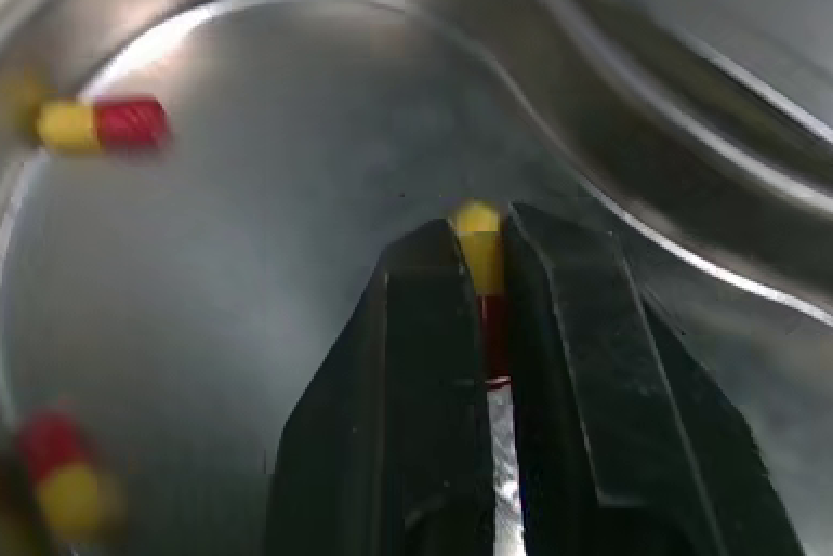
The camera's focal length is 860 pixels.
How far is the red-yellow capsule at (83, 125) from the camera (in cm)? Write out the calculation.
Actual size ≈ 2.0 cm
Edges: (35, 127), (165, 122)
Size in pixels = √((165 − 35)² + (127 − 122)²) = 130 px
Distance from the camera = focal length × actual size ÷ size in pixels = 860 × 2.0 ÷ 130 = 13.2 cm
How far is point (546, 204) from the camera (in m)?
0.14
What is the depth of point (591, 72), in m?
0.14
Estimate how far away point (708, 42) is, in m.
0.13
